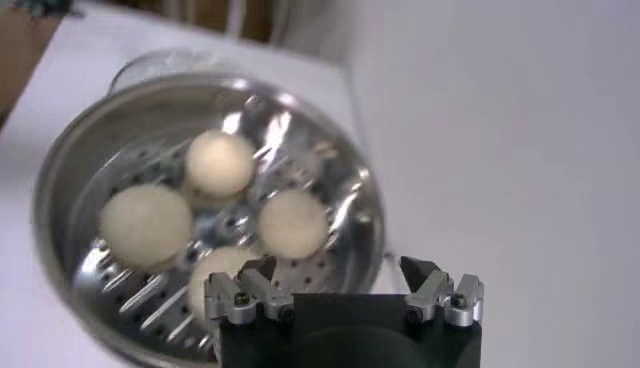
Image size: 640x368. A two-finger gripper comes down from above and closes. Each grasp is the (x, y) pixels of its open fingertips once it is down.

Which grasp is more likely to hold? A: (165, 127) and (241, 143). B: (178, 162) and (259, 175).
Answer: B

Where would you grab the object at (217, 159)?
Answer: [[177, 160], [260, 174]]

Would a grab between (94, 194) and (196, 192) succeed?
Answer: No

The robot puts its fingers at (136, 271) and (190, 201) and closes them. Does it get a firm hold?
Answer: Yes

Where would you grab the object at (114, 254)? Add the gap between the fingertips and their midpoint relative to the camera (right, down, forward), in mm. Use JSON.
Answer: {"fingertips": [[91, 238], [200, 218]], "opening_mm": 90, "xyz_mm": [-161, 39, 301]}

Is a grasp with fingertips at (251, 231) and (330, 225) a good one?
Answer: Yes

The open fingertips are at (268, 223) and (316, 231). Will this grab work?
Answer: No

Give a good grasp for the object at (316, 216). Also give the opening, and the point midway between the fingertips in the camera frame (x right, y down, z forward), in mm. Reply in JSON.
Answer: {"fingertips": [[257, 205], [327, 248]], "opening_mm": 90, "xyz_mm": [-34, 46, 358]}

